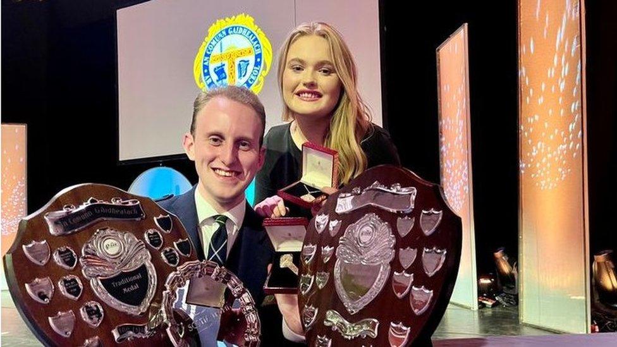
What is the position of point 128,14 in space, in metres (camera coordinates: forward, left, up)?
(3.48, 1.02, 0.91)

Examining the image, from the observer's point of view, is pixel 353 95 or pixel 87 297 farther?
pixel 353 95

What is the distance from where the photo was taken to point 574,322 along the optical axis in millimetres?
3088

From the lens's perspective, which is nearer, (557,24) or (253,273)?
(253,273)

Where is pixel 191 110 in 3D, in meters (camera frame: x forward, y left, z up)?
(3.15, 0.61, 0.33)

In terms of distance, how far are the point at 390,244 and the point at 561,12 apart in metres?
2.65

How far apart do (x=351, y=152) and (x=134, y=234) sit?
45.4 inches

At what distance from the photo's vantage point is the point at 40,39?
4184 millimetres

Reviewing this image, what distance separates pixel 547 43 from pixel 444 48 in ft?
1.87

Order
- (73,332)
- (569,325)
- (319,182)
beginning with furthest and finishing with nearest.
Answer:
(569,325) → (319,182) → (73,332)

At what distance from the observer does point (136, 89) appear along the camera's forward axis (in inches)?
135

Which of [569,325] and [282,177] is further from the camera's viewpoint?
[569,325]

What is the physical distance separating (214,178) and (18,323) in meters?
3.01

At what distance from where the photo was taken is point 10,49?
4.41 metres

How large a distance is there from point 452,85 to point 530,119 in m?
0.53

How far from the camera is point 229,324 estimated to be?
1136 mm

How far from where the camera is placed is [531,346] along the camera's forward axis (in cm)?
116

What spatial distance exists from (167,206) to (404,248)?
1185 mm

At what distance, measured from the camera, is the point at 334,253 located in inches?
43.1

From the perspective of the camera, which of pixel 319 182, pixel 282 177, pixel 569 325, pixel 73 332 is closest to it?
pixel 73 332

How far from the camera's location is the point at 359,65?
260cm

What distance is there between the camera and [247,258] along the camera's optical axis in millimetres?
1937

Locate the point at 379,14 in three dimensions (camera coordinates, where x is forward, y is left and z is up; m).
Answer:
(2.70, -0.31, 0.70)
